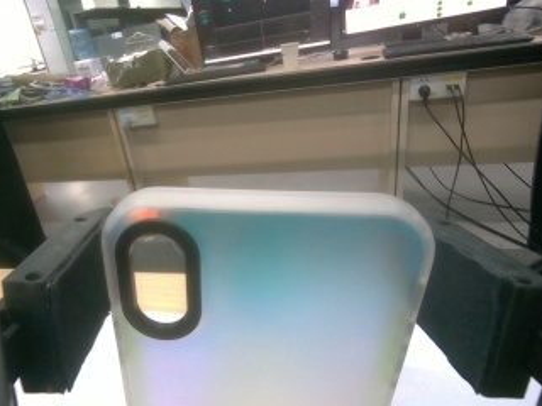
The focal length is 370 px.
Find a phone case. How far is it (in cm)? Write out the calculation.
Location: (270, 305)
Edge pixels: (109, 296), (422, 296)
Span in pixels = 422 − 109 = 313 px
Real span ≈ 7.0 cm
Distance from the camera = focal length × real span ÷ span in pixels = 370 × 7.0 ÷ 313 = 8.3 cm
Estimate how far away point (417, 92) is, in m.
1.33
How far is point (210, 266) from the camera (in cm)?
8.0
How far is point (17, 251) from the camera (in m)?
1.44
